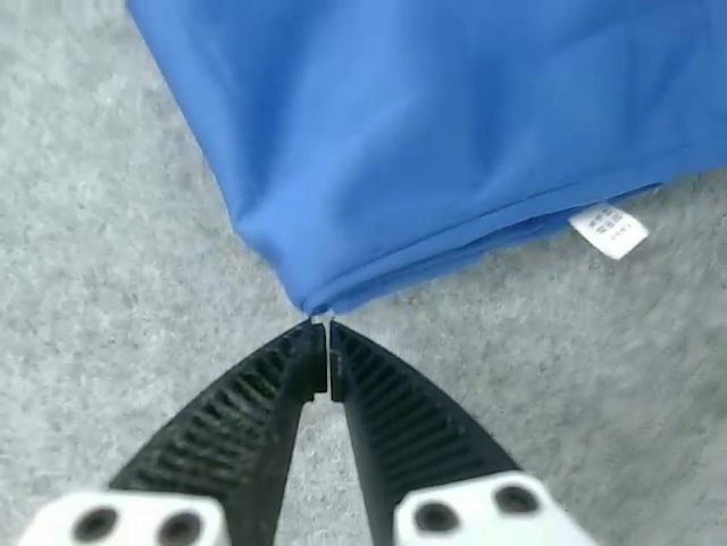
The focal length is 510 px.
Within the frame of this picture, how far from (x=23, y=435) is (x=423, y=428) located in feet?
0.530

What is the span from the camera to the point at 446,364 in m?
0.180

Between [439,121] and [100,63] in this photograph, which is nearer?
[439,121]

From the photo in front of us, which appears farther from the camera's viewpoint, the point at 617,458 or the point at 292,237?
the point at 617,458

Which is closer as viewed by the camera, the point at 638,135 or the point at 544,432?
the point at 638,135

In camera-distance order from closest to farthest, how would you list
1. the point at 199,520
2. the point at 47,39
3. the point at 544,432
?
the point at 199,520 → the point at 47,39 → the point at 544,432

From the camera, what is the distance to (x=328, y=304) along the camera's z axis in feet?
0.456

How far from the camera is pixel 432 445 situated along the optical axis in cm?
9.1

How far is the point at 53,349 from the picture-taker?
0.585ft

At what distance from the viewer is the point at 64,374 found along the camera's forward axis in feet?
0.590

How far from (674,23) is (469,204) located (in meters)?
0.076

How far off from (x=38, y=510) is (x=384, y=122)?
0.610 feet

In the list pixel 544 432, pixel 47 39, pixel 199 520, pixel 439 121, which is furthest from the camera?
pixel 544 432

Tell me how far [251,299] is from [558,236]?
0.105 m

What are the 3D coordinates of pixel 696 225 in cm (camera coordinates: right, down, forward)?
(11.2, -1.3, 17.1)

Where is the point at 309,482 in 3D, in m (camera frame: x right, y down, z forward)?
(-0.017, 0.078, 0.188)

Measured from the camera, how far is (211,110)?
150mm

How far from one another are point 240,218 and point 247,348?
1.91 inches

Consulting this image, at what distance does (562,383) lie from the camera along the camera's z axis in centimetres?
18.1

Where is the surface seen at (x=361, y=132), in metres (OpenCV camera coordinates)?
(0.001, -0.036, 0.139)

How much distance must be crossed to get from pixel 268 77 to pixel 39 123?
78 millimetres

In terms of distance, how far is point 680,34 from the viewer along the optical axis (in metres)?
0.141

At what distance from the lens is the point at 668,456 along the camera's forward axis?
186 millimetres
